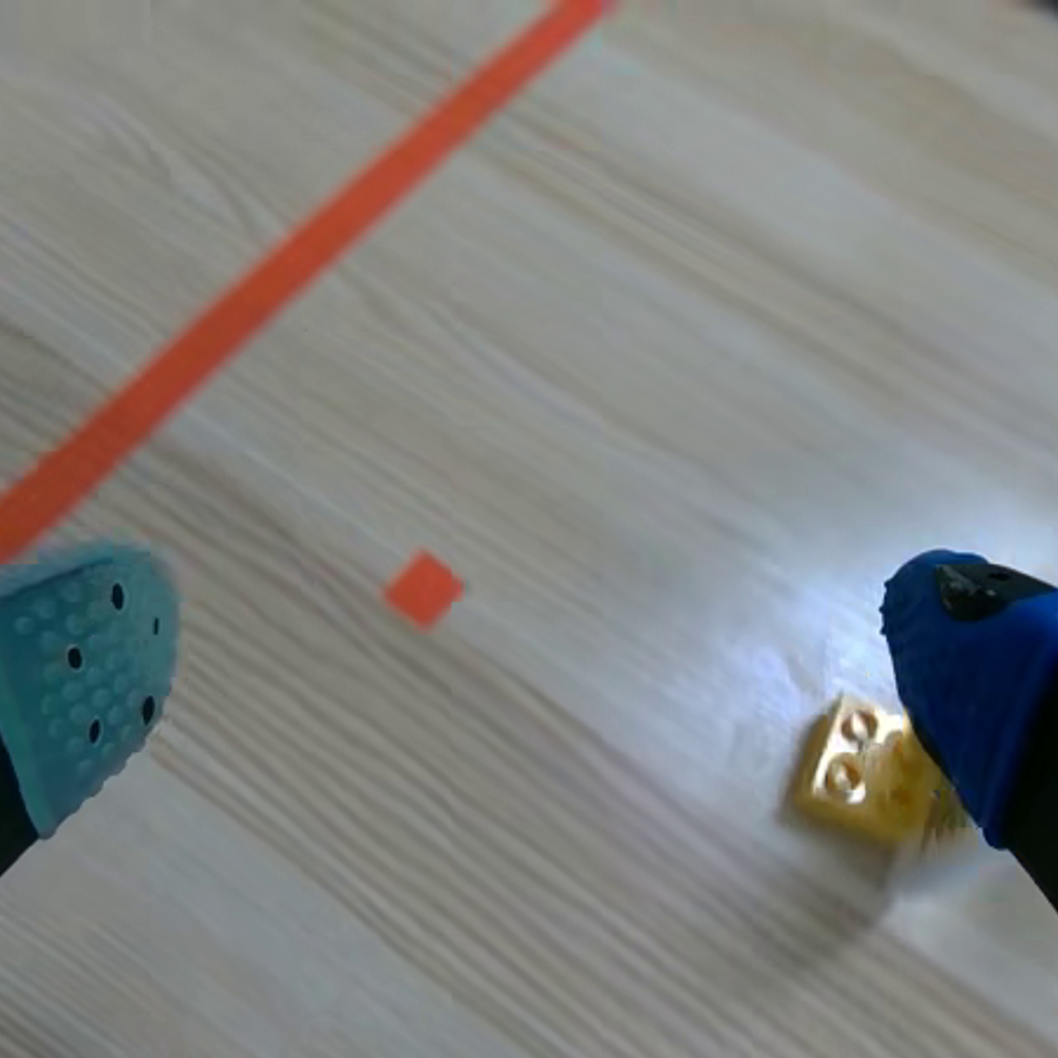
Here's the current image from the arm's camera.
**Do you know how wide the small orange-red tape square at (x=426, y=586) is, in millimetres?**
20 millimetres

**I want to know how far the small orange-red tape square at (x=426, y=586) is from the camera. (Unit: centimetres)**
29.0 centimetres

